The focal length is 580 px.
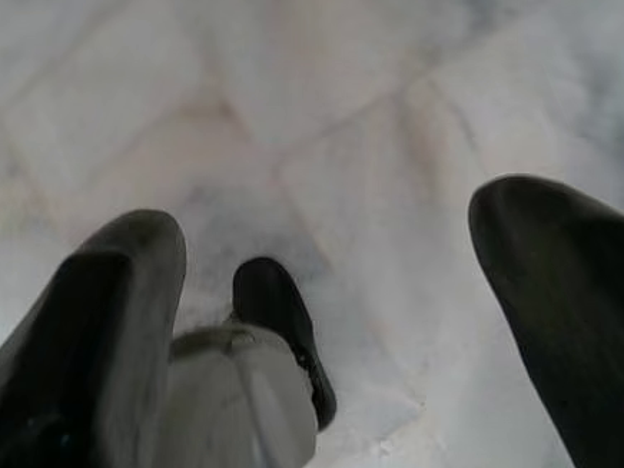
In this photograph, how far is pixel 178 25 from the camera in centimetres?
67.0

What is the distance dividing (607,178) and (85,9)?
639 mm

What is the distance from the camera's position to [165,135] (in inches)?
26.41

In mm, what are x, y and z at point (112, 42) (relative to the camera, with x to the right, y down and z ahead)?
(-242, -233, 676)

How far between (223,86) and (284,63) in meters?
0.075

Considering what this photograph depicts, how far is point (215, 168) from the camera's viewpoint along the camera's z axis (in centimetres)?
66.7

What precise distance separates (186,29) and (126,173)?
0.614 feet

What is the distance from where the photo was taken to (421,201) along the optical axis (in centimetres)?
65.7

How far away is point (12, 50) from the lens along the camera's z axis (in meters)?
0.694

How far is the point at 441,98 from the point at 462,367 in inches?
11.75

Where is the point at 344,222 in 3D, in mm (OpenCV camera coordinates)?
(36, -13, 660)

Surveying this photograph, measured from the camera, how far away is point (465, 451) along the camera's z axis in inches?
25.92

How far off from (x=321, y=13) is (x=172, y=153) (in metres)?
0.238

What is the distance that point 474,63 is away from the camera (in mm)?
654

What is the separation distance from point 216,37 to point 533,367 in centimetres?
64.4

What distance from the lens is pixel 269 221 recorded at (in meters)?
0.664

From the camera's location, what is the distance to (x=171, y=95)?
2.198 ft

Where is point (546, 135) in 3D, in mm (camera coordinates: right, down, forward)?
(257, -109, 653)
